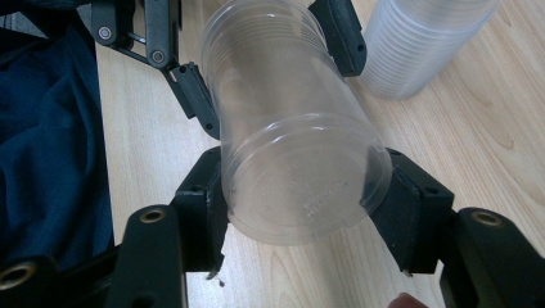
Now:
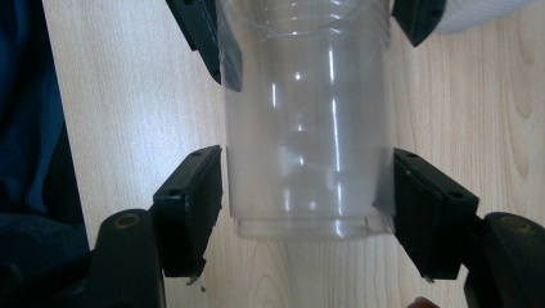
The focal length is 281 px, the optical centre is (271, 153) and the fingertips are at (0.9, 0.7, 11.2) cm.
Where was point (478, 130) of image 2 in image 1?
[470, 167]
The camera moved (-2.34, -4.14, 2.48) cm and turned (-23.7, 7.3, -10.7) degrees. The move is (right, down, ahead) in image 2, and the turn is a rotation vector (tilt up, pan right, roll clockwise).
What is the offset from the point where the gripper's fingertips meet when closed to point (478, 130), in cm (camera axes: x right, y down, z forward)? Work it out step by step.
Match in image 1: (470, 167)
Lens distortion: small
Corrected for the turn = (470, 167) rotated by (23.7, -7.3, 10.7) degrees = (432, 84)
Disparity in x = 432 - 478 = -46 px
Pixels from centre = 432 - 271 = 161 px
Depth = (focal length · move right - pixels from centre · move ahead) / disparity = (281 · (-2.34) - 161 · 2.48) / (-46) = (-657.54 - 399.28) / (-46) = -1056.82 / (-46) = 23.0 cm
Right of the camera ≈ 17.2 cm
Down from the camera ≈ -1.9 cm
Offset = (right, down, depth) - fingertips = (17.2, -1.9, 23.0) - (0.9, 0.7, 11.2) = (16.3, -2.6, 11.8) cm
Between the fingers? no
